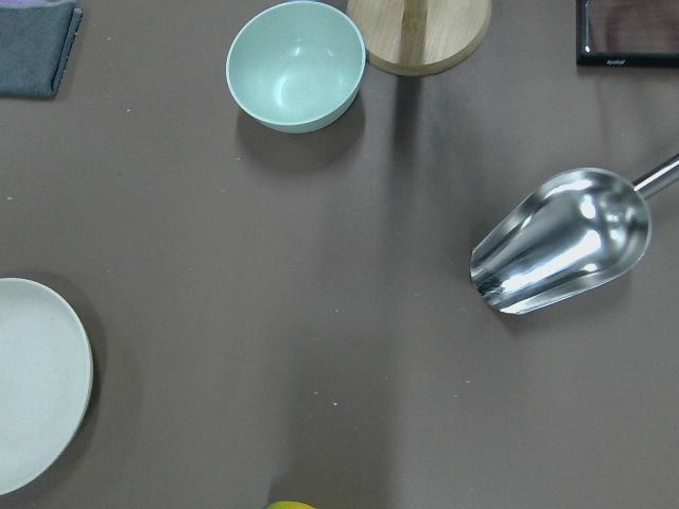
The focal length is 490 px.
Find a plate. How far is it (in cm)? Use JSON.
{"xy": [46, 354], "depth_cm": 48.3}
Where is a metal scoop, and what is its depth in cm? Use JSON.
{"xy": [578, 232], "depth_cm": 41.7}
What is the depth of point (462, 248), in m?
0.454
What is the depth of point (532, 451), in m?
0.405
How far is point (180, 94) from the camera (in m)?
0.538
